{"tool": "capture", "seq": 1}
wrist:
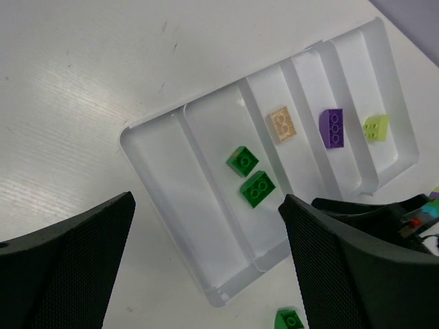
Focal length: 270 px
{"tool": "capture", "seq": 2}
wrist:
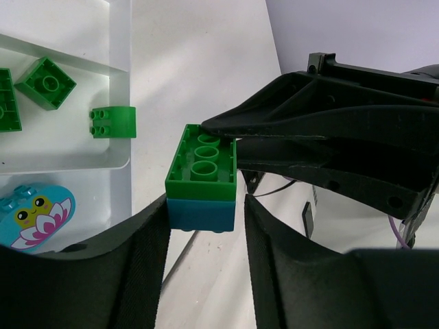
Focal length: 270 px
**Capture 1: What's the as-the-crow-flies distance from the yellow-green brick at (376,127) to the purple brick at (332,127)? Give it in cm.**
It comes to 8.6cm.

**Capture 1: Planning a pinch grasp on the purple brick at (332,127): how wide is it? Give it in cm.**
That'd be about 3.9cm.

